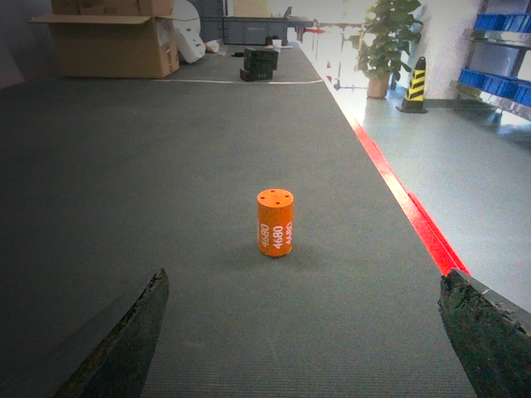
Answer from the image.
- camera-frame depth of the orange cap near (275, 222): 41 cm
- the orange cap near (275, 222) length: 9 cm
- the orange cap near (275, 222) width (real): 4 cm
